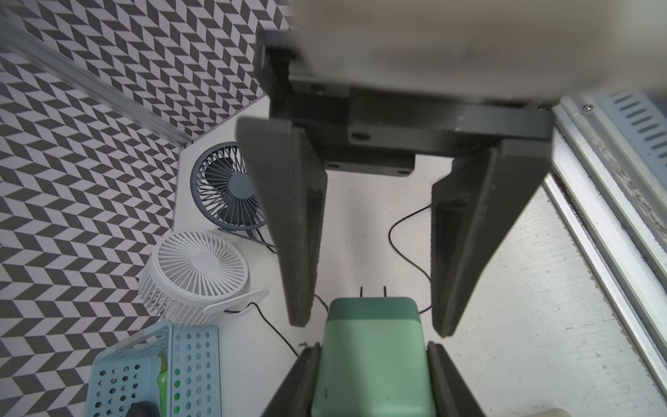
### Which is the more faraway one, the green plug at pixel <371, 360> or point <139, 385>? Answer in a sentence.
In this photo, of the green plug at pixel <371, 360> and point <139, 385>, the more distant one is point <139, 385>.

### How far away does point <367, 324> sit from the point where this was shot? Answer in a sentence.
From where the picture was taken, point <367, 324> is about 0.089m away.

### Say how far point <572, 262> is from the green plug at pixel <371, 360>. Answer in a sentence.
Going straight from point <572, 262> to the green plug at pixel <371, 360> covers 0.284m.

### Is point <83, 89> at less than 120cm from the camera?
yes

